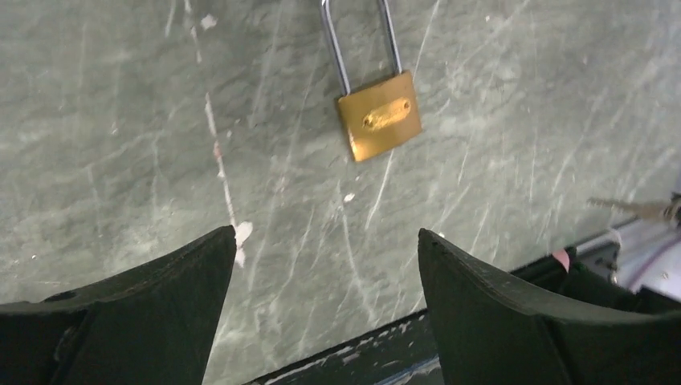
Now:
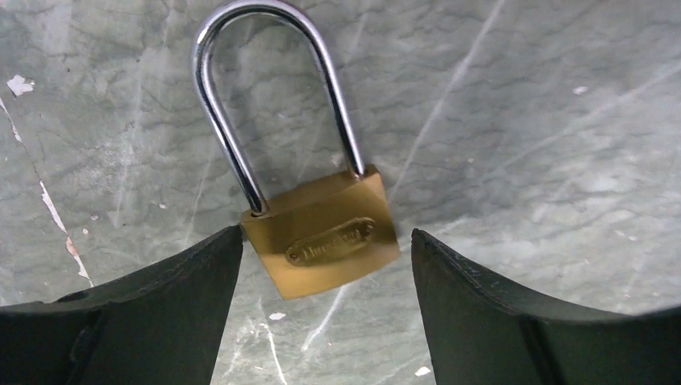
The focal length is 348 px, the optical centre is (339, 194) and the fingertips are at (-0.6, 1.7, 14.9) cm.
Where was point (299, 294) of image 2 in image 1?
[367, 157]
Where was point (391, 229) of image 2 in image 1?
[416, 110]
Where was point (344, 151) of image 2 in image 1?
[390, 56]
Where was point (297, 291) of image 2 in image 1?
[365, 154]
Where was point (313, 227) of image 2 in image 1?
[377, 102]
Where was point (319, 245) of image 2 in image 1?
[381, 114]
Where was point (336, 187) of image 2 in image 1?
[389, 77]
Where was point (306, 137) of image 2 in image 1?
[365, 51]
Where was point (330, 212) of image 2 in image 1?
[387, 93]
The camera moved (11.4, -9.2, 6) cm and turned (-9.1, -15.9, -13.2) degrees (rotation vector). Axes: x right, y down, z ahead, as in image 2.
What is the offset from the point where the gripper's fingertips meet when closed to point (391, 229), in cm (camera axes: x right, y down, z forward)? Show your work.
In image 1: (416, 110)
Lens distortion: small
With the camera's turn undone = (416, 110) rotated by (9.1, 15.9, 13.2) degrees = (562, 71)
Parallax in x = 562 - 391 = 171 px
Pixels from centre = 562 - 339 = 223 px
Depth = (focal length × move right - pixels from centre × move ahead) / parallax = (348 × 11.4 - 223 × 6) / 171 = (3967.2 - 1338) / 171 = 2629.2 / 171 = 15.4 cm
Right of the camera = (x - centre x) × depth / focal length = (391 - 339) × 15.4 / 348 = 2.3 cm
Down from the camera = (y - centre y) × depth / focal length = (229 - 194) × 15.4 / 348 = 1.5 cm
From the fingertips = (right, down, depth) - fingertips = (2.3, 1.5, 15.4) - (-0.6, 1.7, 14.9) = (2.9, -0.2, 0.5) cm
Would the fingertips close on that exact spot? maybe
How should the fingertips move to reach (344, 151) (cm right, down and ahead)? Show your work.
In image 1: (390, 56)
Lens distortion: small
With the camera's turn undone = (390, 56) rotated by (9.1, 15.9, 13.2) degrees = (549, 0)
Parallax in x = 549 - 344 = 205 px
Pixels from centre = 549 - 339 = 210 px
Depth = (focal length × move right - pixels from centre × move ahead) / parallax = (348 × 11.4 - 210 × 6) / 205 = (3967.2 - 1260) / 205 = 2707.2 / 205 = 13.2 cm
Right of the camera = (x - centre x) × depth / focal length = (344 - 339) × 13.2 / 348 = 0.2 cm
Down from the camera = (y - centre y) × depth / focal length = (151 - 194) × 13.2 / 348 = -1.6 cm
From the fingertips = (right, down, depth) - fingertips = (0.2, -1.6, 13.2) - (-0.6, 1.7, 14.9) = (0.8, -3.3, -1.7) cm
Would the fingertips close on that exact spot? no
